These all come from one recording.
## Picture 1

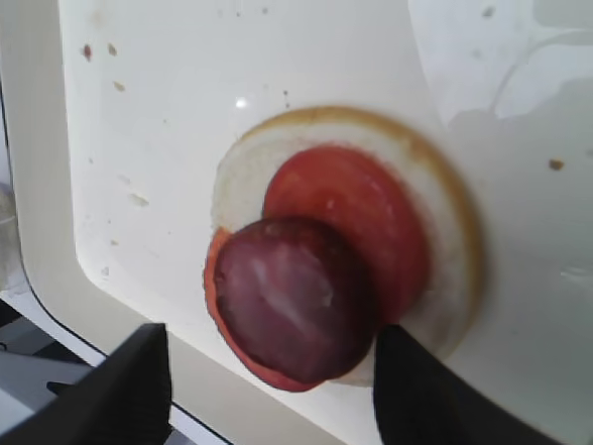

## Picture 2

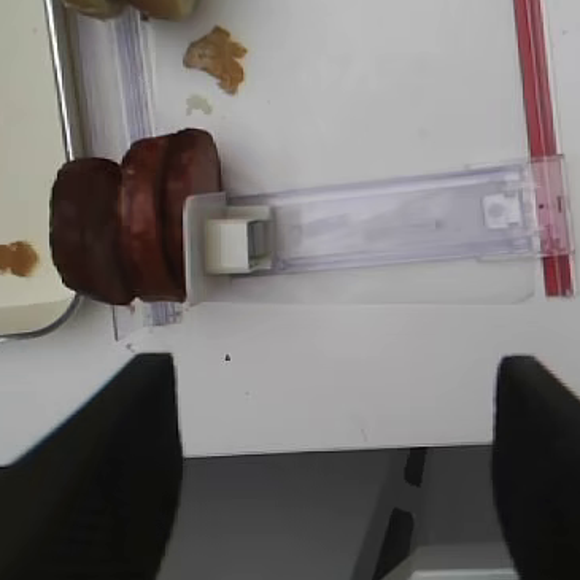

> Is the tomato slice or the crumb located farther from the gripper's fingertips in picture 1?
The crumb
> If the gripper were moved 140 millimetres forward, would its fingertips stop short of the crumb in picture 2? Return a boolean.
True
